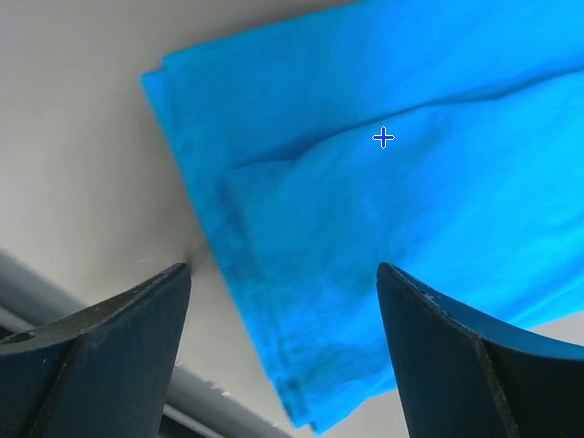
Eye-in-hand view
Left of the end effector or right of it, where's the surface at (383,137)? right
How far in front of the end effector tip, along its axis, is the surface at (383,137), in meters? 0.031
